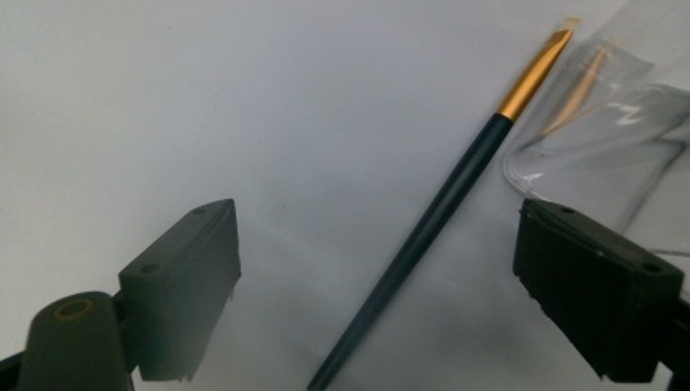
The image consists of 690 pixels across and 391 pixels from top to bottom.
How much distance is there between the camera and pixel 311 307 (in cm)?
11.9

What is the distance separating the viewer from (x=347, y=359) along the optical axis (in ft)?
0.380

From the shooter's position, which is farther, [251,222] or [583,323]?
[251,222]

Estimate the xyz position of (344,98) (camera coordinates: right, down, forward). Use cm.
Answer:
(0.0, -3.4, 12.4)

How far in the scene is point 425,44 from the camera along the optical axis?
12.4 centimetres

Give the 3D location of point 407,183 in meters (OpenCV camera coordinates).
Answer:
(0.021, -0.004, 0.120)

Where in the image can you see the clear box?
[601,129]

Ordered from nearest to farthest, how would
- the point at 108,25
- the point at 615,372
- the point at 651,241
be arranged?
the point at 615,372
the point at 651,241
the point at 108,25

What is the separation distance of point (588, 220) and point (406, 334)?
0.065m

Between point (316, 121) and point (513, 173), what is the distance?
69 mm

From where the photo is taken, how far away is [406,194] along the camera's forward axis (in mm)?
120

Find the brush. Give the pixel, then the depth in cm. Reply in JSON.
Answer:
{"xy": [443, 202], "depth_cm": 11.5}

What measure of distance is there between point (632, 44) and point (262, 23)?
126 mm

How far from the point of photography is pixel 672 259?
10.8 centimetres

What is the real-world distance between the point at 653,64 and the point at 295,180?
0.402ft

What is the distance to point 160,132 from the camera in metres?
0.130

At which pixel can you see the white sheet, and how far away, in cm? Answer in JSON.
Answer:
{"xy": [244, 105], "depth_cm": 12.8}

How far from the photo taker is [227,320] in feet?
0.398

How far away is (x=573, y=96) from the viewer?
115mm

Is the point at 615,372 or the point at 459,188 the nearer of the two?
the point at 615,372
